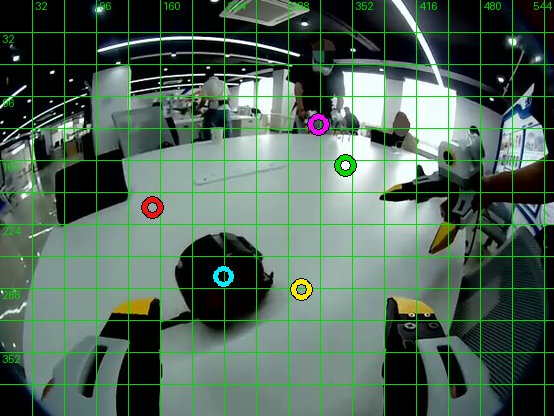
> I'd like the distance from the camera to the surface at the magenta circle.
1457 millimetres
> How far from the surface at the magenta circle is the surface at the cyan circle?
1547 millimetres
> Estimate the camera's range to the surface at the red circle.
367 millimetres
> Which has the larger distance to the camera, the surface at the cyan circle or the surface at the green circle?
the surface at the green circle
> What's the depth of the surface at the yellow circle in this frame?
222 millimetres
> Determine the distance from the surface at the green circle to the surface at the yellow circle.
613 millimetres
